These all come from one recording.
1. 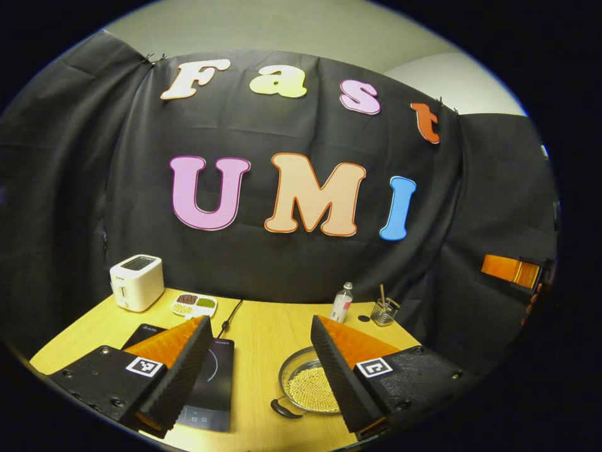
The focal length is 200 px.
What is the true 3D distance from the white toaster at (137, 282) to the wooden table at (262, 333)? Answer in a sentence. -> Going straight from the white toaster at (137, 282) to the wooden table at (262, 333) covers 42.0 cm.
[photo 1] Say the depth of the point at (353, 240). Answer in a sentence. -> The distance between the lens and the point at (353, 240) is 74.3 cm.
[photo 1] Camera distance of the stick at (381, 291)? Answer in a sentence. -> The camera sees the stick at (381, 291) at a depth of 70.5 cm.
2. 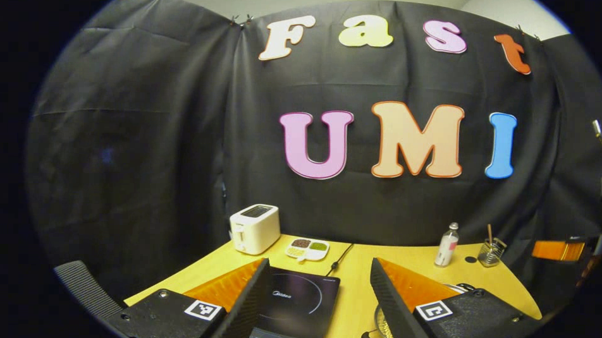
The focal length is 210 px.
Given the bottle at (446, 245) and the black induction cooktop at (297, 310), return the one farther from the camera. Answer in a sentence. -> Ranking the bottle at (446, 245) and the black induction cooktop at (297, 310) by depth, the farther comes out as the bottle.
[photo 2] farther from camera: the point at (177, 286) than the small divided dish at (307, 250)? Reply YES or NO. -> NO
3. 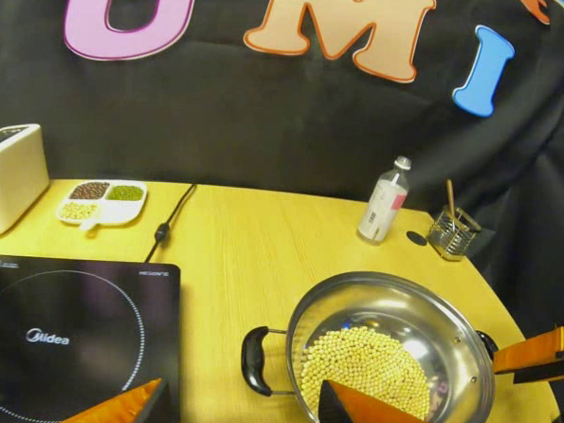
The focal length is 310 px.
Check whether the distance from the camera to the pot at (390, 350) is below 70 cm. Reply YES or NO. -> YES
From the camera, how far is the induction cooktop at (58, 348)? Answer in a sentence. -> The induction cooktop at (58, 348) has a depth from the camera of 18.6 cm.
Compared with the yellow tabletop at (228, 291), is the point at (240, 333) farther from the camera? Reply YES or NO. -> NO
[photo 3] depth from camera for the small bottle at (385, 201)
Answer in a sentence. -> Seen from the camera, the small bottle at (385, 201) lies at a depth of 51.3 cm.
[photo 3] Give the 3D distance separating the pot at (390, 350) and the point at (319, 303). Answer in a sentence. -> The straight-line distance between the pot at (390, 350) and the point at (319, 303) is 11.7 cm.
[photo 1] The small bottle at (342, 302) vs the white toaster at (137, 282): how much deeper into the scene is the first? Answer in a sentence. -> Taking the white toaster at (137, 282) as the reference, the small bottle at (342, 302) is farther away by 18.8 cm.
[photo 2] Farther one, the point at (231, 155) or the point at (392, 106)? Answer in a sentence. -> In terms of distance to the camera, between the point at (231, 155) and the point at (392, 106) the larger belongs to the point at (231, 155).
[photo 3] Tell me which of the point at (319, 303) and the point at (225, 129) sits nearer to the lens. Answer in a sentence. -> Of the point at (319, 303) and the point at (225, 129), the lower depth value goes to the point at (319, 303).
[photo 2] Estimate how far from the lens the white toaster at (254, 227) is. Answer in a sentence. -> From the lens, the white toaster at (254, 227) is about 64.3 cm away.
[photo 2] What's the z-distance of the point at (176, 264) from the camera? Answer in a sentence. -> The distance between the lens and the point at (176, 264) is 68.7 cm.
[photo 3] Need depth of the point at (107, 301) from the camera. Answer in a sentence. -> The distance from the camera to the point at (107, 301) is 25.3 cm.
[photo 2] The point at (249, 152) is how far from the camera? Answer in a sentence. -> Looking through the camera, the point at (249, 152) is about 87.7 cm away.
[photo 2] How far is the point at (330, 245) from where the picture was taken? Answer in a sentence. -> The point at (330, 245) lies at roughly 73.4 cm from the camera.
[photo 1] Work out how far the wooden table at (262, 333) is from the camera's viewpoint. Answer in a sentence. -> Relative to the camera, the wooden table at (262, 333) sits at a depth of 52.3 cm.
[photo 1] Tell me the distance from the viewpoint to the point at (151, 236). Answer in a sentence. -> The estimated depth of the point at (151, 236) from the camera is 58.7 cm.
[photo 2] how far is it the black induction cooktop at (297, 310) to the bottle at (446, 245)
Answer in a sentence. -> The Euclidean distance from the black induction cooktop at (297, 310) to the bottle at (446, 245) measures 50.4 cm.
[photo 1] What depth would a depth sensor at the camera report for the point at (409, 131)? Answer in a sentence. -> The point at (409, 131) lies at roughly 75.5 cm from the camera.
